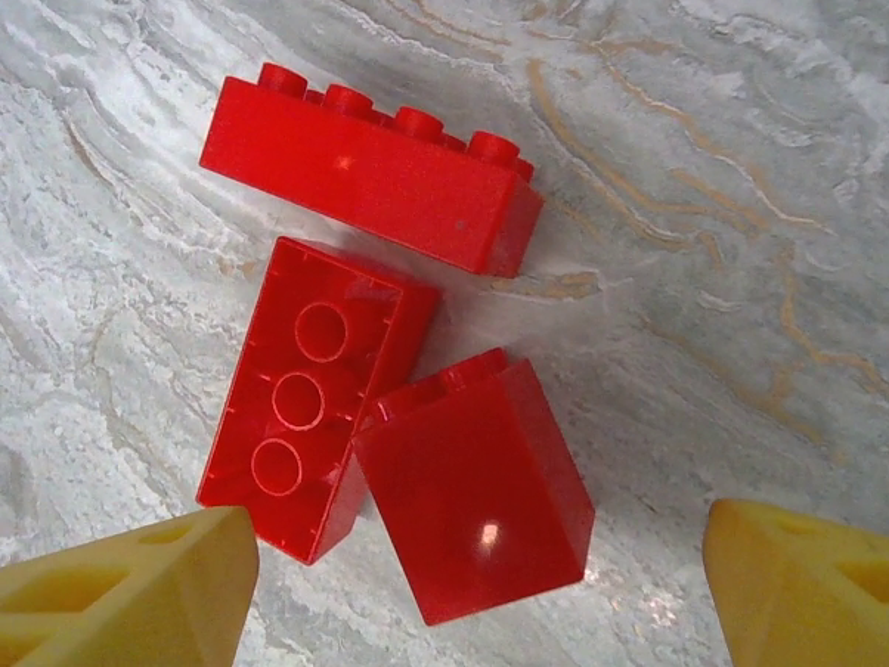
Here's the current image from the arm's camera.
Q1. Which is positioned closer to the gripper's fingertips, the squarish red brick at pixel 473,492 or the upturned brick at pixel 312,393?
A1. The squarish red brick

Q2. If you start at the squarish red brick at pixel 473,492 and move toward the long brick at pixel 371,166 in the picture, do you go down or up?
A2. Up

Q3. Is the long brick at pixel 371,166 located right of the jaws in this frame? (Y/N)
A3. N

